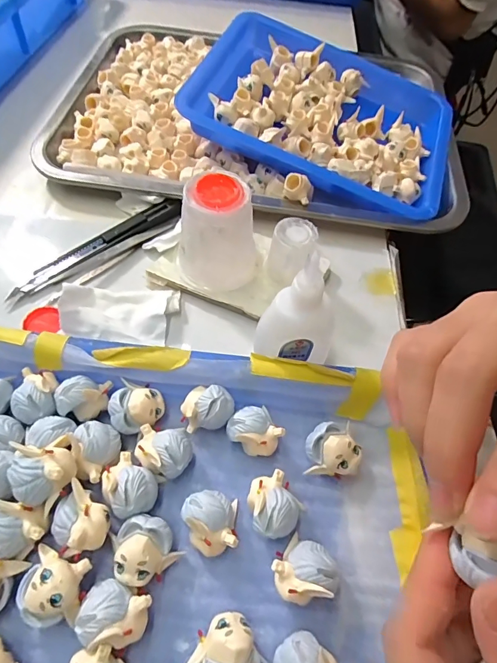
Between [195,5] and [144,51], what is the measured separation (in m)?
0.178

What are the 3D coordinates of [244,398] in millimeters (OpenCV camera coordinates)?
(-3, 39, 237)

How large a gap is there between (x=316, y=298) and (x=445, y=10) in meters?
0.822

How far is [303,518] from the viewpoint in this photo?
210 mm

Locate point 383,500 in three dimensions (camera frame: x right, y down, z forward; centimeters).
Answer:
(6.8, 8.5, 20.8)

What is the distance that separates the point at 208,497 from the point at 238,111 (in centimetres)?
29.2

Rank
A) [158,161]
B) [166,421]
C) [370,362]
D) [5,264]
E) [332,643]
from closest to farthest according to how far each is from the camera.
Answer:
1. [332,643]
2. [166,421]
3. [370,362]
4. [5,264]
5. [158,161]

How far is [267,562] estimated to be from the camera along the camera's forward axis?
0.654ft

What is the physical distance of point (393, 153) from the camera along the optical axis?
13.63 inches

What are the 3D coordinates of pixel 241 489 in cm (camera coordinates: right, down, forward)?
(-0.4, 8.3, 21.6)

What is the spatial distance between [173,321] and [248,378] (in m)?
0.076

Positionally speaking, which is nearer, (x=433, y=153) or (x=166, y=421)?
(x=166, y=421)

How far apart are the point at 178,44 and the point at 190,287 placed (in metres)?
0.310

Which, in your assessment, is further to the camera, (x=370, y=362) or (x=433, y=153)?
(x=433, y=153)

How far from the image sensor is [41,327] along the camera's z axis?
264mm

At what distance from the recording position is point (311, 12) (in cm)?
54.5

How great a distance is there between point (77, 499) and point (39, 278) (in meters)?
0.159

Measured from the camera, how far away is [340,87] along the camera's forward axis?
0.362 meters

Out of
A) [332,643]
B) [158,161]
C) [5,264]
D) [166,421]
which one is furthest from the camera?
[158,161]

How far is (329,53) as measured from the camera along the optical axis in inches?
14.94

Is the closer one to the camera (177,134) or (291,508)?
(291,508)

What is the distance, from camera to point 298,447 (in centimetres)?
23.0

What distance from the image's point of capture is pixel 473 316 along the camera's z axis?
0.478 ft
